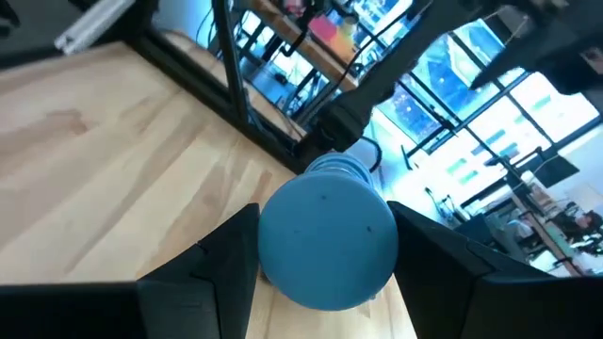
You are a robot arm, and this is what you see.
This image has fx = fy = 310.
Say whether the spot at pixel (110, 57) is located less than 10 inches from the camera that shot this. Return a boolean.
false
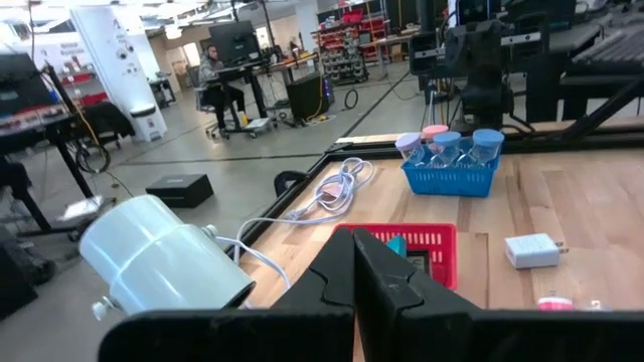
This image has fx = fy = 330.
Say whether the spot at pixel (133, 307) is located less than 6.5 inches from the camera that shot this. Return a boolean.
false
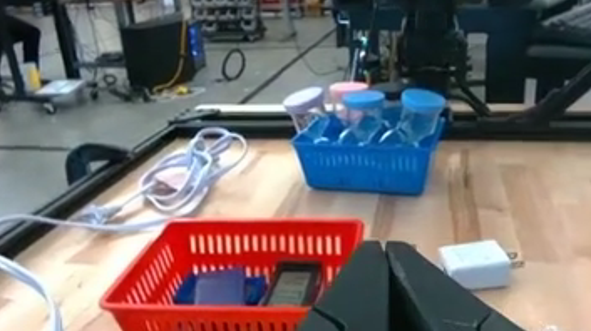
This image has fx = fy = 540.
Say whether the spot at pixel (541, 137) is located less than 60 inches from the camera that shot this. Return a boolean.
true
